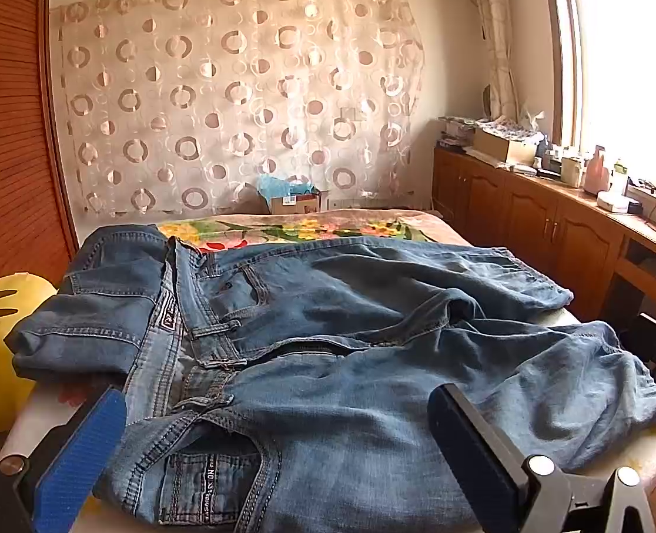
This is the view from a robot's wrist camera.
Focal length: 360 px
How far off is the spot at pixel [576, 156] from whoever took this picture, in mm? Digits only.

1570

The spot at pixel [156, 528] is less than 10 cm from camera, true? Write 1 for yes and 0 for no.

0

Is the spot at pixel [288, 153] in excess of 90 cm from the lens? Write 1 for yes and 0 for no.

1

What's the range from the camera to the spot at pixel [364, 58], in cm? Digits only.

198.9

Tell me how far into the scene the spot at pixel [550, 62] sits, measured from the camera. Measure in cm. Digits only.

157.8

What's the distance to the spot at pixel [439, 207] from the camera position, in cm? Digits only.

238.9

